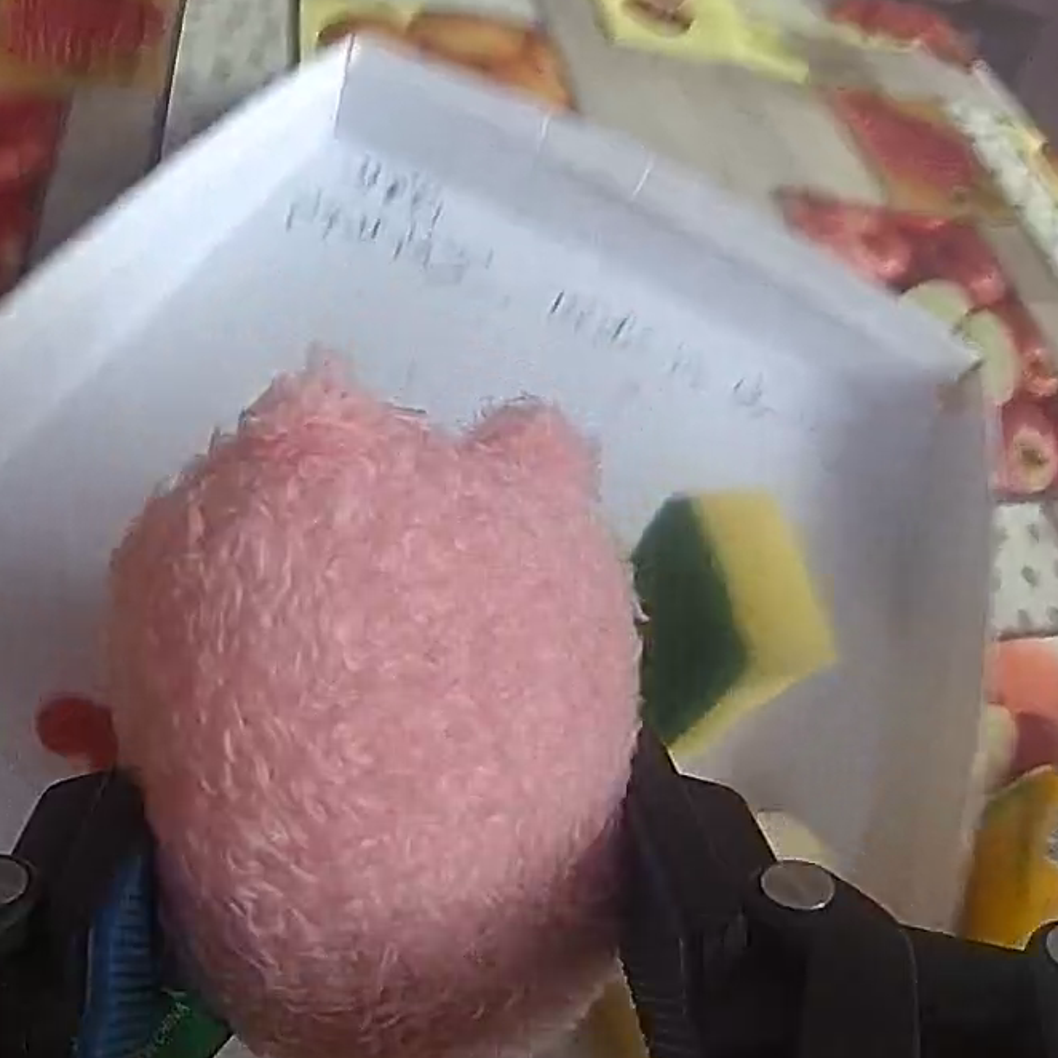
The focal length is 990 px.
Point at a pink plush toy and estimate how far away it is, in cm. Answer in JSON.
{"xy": [377, 638], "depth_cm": 8.1}
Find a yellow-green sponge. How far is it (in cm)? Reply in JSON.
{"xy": [723, 580], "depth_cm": 18.6}
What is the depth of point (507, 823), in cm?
7.9
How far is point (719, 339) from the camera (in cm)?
31.8
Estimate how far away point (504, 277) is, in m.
0.31
